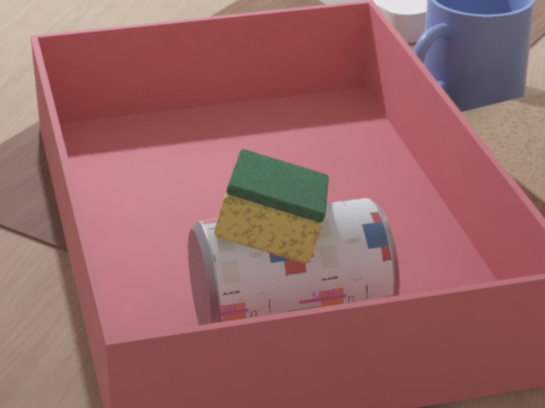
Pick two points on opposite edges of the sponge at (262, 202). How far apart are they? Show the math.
Physical size ≈ 5.6 cm
Opposite edges: (225, 191), (323, 221)
Size in pixels = √((323 - 225)² + (221 - 191)²) = 102 px
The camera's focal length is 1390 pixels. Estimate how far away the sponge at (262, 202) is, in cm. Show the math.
Distance from the camera = focal length × physical size / size in pixels = 1390 × 5.6 / 102 = 76.3 cm
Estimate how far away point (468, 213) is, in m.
0.902
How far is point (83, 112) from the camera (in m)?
1.045
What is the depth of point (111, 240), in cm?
90.6
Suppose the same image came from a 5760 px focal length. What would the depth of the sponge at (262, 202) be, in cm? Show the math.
Distance from the camera = focal length × physical size / size in pixels = 5760 × 5.6 / 102 = 316.2 cm
